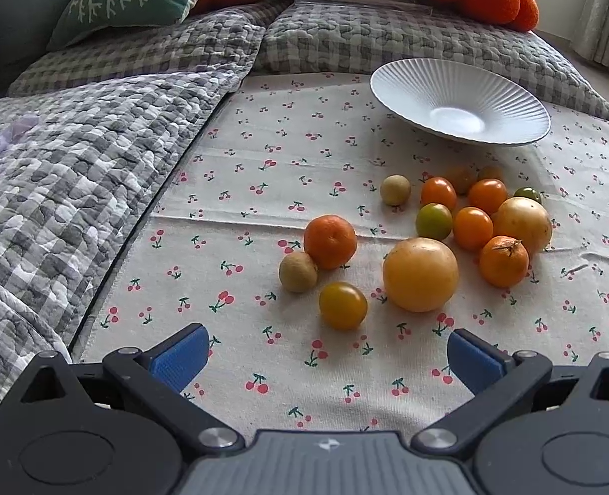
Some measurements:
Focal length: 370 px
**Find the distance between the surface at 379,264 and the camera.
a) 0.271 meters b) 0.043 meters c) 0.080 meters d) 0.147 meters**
a)

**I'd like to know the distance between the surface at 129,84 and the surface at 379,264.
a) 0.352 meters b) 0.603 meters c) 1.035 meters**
a)

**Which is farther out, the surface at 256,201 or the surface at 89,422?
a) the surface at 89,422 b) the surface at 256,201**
b)

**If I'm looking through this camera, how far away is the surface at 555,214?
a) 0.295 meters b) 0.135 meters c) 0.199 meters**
a)

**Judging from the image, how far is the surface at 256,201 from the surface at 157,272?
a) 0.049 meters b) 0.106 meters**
b)

